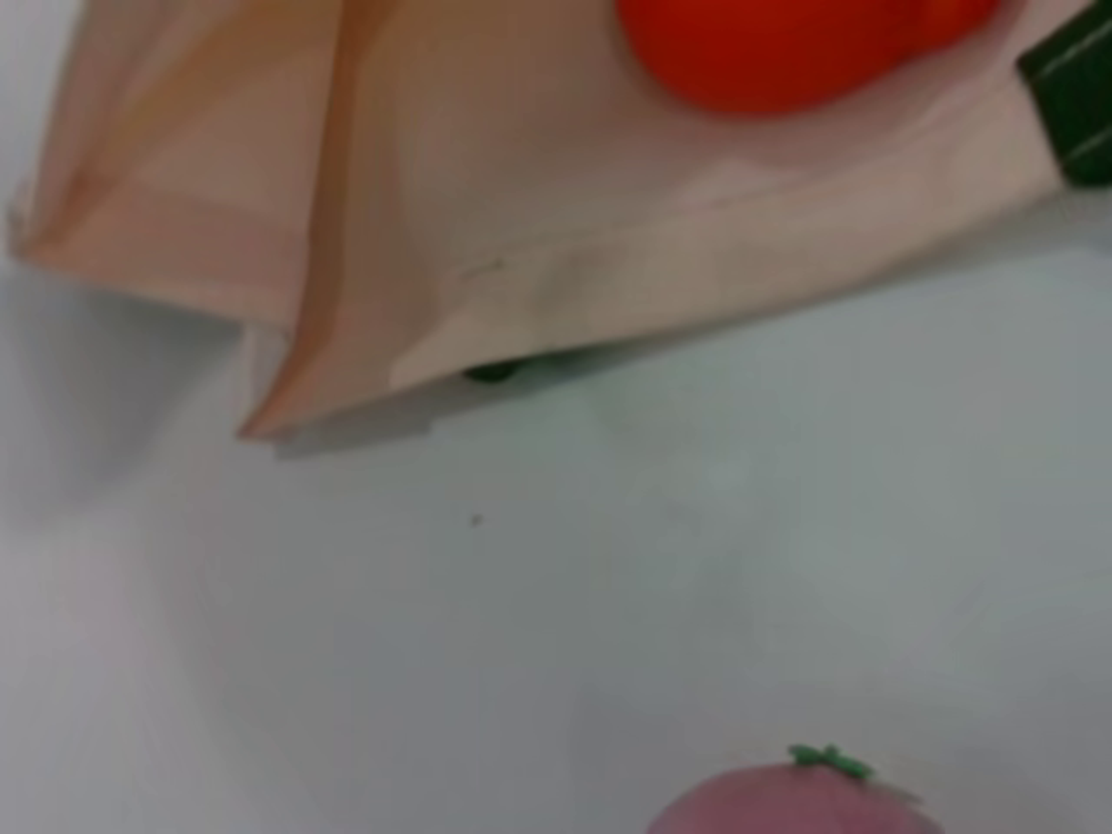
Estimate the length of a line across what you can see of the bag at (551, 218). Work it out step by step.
True span: about 19.9 cm
Edges: (19, 218), (994, 218)
Apparent span = 994 - 19 = 975 px
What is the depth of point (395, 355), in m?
0.276
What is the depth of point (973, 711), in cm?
21.0
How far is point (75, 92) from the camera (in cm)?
20.7
